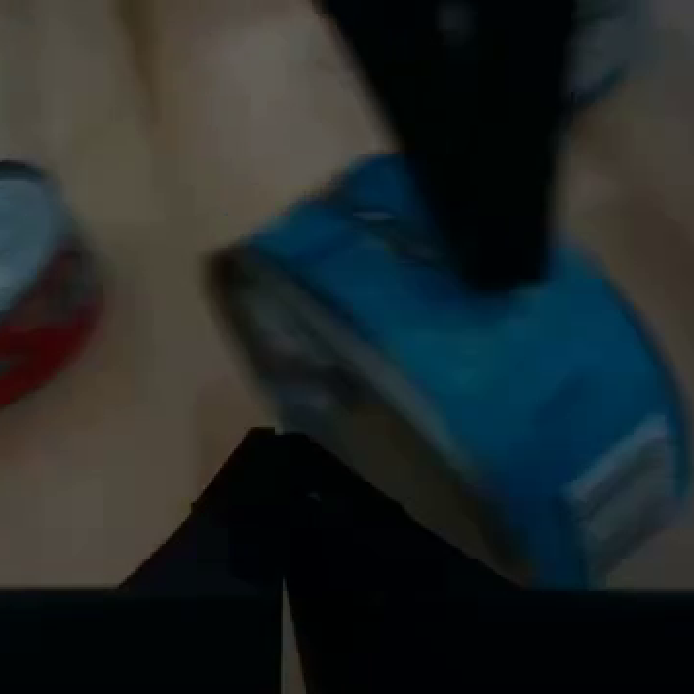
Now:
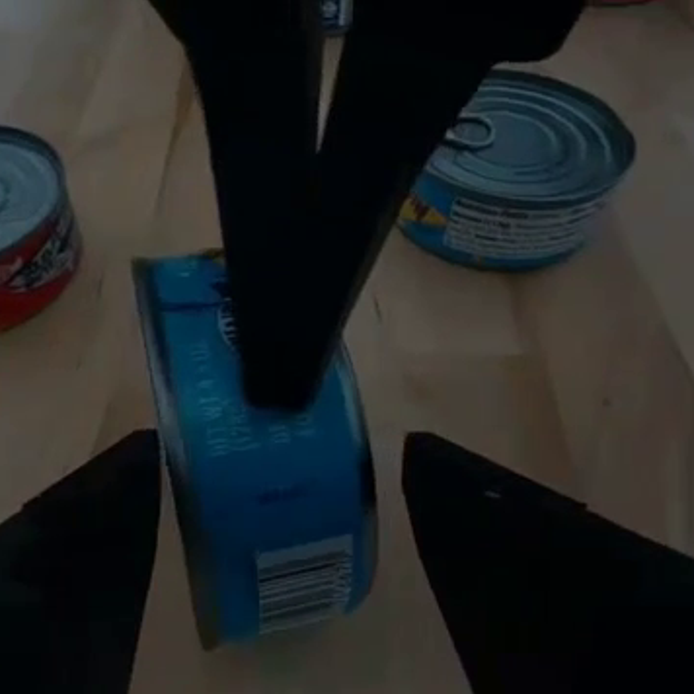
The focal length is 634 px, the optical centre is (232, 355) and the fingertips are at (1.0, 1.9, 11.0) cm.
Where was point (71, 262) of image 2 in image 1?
[97, 277]
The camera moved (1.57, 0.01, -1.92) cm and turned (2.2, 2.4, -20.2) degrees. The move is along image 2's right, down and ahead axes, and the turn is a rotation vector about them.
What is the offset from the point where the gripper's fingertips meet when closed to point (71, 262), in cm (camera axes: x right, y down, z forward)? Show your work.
In image 1: (97, 277)
Lens distortion: small
Corrected for the turn = (97, 277) rotated by (-2.2, -2.4, 20.2) degrees = (102, 254)
Shift in x = 102 - 71 = 31 px
Pixels from centre = 102 - 232 = -130 px
Depth = (focal length · move right - pixels from centre · move ahead) / shift = (634 · 1.57 - (-130) · (-1.92)) / 31 = (995.38 - 249.6) / 31 = 745.78 / 31 = 24.1 cm
Right of the camera = (x - centre x) · depth / focal length = (71 - 232) · 24.1 / 634 = -6.1 cm
Down from the camera = (y - centre y) · depth / focal length = (262 - 355) · 24.1 / 634 = -3.5 cm
Offset = (right, down, depth) - fingertips = (-6.1, -3.5, 24.1) - (1.0, 1.9, 11.0) = (-7.1, -5.4, 13.1) cm
Between the fingers? no
